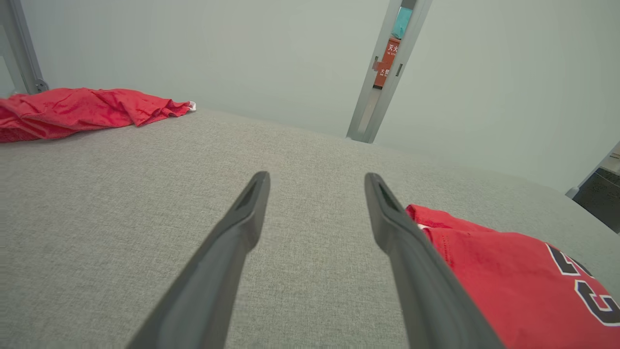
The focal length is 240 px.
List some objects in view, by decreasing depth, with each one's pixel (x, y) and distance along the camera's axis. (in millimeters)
red fire extinguisher box: [384, 67], 679 mm
red cloth: [533, 294], 206 mm

